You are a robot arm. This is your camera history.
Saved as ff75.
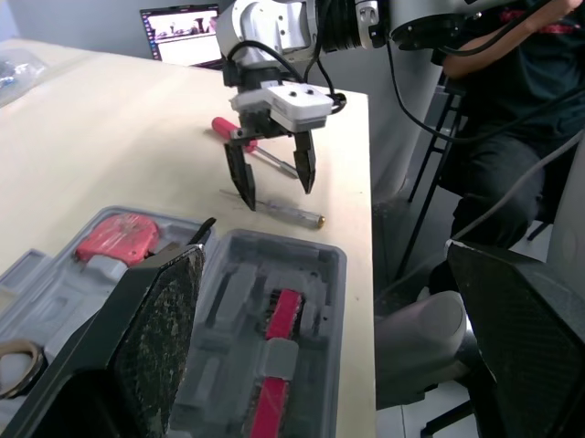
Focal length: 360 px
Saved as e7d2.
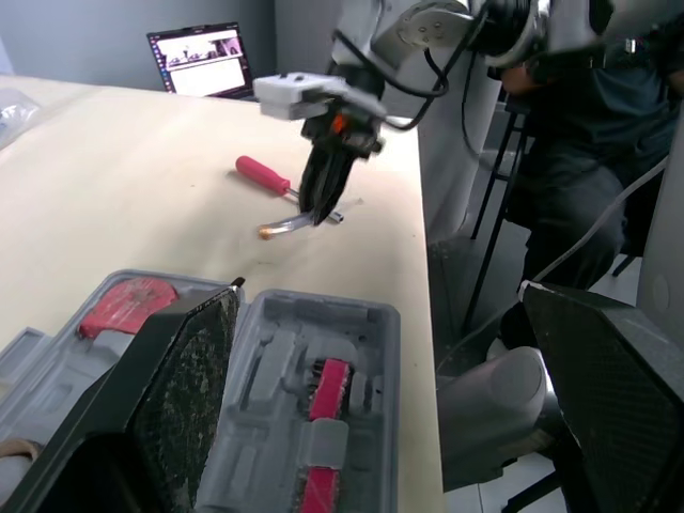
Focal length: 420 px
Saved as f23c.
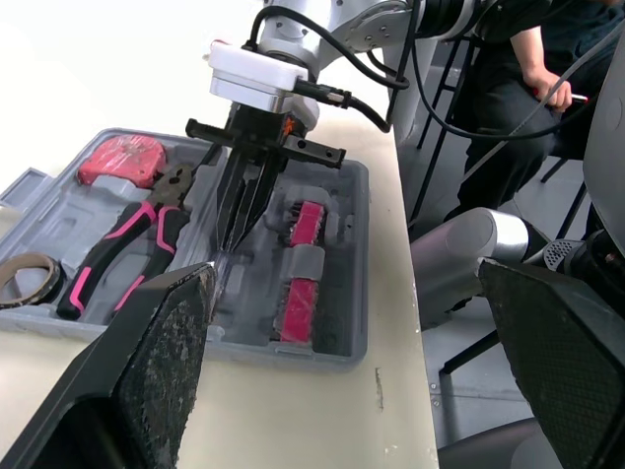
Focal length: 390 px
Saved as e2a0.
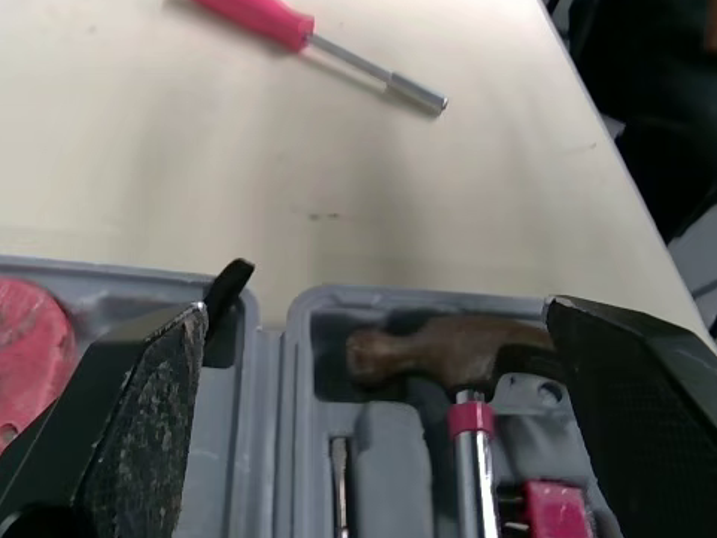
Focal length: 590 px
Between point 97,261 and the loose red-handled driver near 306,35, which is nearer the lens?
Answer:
point 97,261
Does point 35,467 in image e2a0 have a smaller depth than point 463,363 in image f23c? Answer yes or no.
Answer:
Yes
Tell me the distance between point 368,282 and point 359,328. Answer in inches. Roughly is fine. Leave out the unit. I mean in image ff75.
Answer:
2
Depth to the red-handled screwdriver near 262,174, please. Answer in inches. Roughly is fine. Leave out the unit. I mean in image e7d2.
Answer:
19
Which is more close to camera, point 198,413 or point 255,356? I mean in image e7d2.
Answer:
point 198,413
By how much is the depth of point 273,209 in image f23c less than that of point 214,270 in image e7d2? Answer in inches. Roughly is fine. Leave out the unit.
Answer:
3
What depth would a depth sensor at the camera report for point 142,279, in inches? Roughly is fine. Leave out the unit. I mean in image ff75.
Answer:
3
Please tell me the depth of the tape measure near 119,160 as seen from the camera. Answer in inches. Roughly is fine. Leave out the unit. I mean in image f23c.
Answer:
12
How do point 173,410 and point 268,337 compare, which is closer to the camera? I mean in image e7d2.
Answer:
point 173,410
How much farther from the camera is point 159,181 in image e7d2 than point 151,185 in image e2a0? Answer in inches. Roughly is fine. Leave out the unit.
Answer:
11
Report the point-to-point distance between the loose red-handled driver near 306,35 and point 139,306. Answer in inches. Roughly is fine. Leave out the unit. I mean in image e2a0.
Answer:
8
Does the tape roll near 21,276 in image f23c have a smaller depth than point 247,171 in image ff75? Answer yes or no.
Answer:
Yes
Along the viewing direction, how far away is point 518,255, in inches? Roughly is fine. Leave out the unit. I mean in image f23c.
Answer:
16
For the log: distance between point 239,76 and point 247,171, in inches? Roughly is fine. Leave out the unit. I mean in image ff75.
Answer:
4
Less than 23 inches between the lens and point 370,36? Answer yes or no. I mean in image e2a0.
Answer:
Yes
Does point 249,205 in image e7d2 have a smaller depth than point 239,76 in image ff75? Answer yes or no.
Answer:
No
